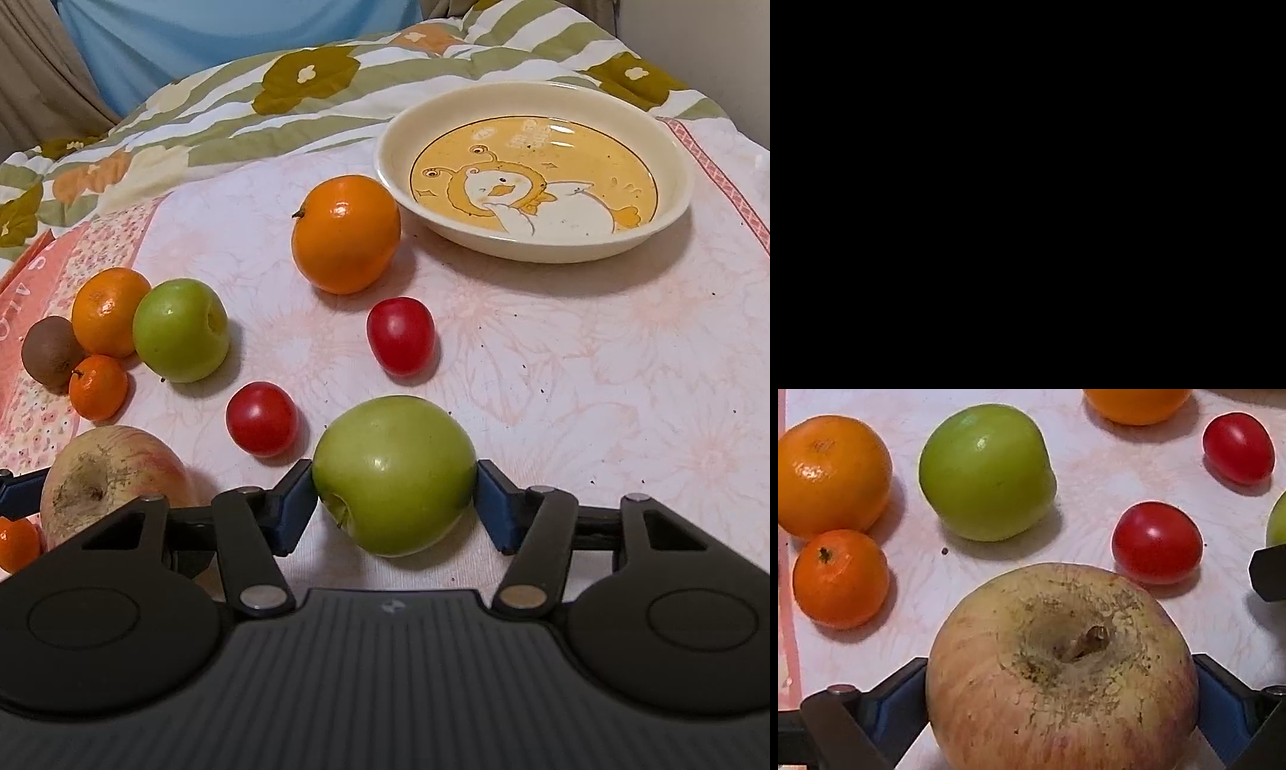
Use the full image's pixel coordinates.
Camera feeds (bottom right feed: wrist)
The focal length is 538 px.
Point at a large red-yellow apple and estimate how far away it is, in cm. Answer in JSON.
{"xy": [1063, 685], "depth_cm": 11.3}
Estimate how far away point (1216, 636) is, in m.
0.190
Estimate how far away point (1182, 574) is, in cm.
19.4
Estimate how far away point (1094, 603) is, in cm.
13.2
